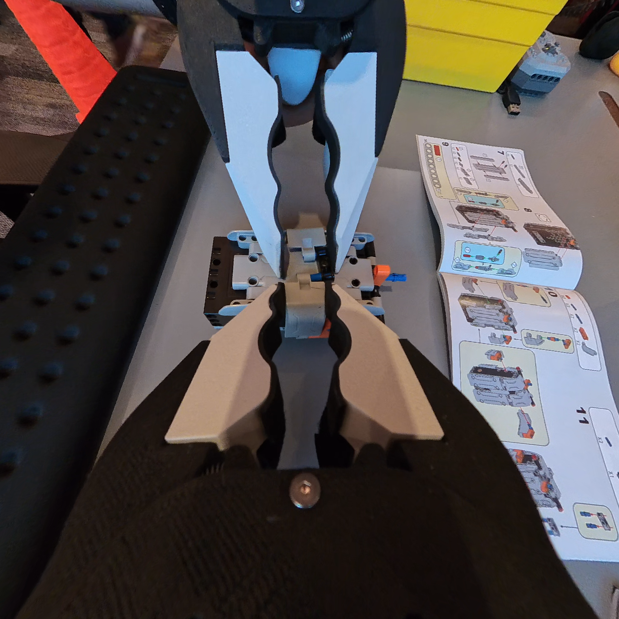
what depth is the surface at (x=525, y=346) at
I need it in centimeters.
19.6
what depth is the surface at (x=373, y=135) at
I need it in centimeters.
12.6
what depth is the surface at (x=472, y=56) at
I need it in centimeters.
30.6
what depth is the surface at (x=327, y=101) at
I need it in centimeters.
11.9
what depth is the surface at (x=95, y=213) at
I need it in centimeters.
18.6
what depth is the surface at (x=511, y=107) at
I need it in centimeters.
32.4
